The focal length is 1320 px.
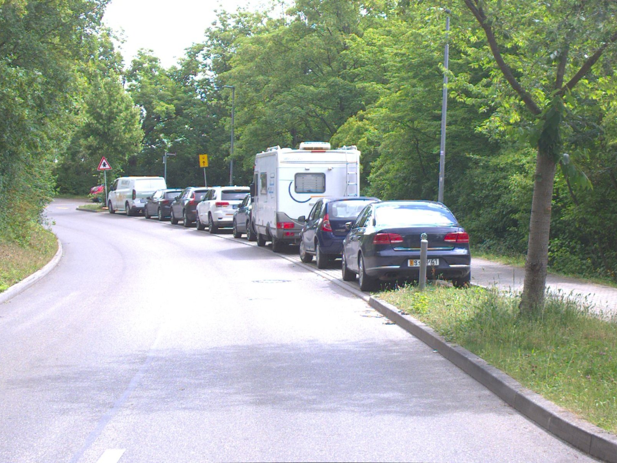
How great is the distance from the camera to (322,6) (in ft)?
200

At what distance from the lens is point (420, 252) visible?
813 inches

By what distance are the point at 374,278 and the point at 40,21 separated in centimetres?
1175

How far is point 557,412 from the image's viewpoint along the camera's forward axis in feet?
29.1

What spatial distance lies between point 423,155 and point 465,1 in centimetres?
2987

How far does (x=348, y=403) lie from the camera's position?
10170 millimetres

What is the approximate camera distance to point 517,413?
31.7 ft

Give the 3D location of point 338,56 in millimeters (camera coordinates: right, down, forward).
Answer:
(1388, -8014, 60841)

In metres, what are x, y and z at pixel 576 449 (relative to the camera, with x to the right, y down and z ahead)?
(1.67, 1.34, 8.20)

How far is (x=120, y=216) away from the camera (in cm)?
6443

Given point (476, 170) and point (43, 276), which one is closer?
point (43, 276)

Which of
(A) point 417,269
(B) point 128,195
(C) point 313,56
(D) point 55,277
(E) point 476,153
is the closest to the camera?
(A) point 417,269

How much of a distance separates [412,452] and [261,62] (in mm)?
66929

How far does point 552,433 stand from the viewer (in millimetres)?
8720

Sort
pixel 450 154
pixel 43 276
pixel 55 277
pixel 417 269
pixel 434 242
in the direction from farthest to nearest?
pixel 450 154, pixel 55 277, pixel 43 276, pixel 417 269, pixel 434 242

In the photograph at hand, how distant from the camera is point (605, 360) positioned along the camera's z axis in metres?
11.7

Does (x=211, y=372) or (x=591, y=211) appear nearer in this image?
(x=211, y=372)

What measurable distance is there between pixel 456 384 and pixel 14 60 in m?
20.3

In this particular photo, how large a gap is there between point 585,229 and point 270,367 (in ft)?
55.0

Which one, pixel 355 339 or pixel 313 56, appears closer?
pixel 355 339

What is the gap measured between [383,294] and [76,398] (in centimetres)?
1000

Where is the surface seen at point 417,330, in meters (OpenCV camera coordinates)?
(1.29, 1.17, 15.72)

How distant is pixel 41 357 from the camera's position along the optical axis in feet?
43.5
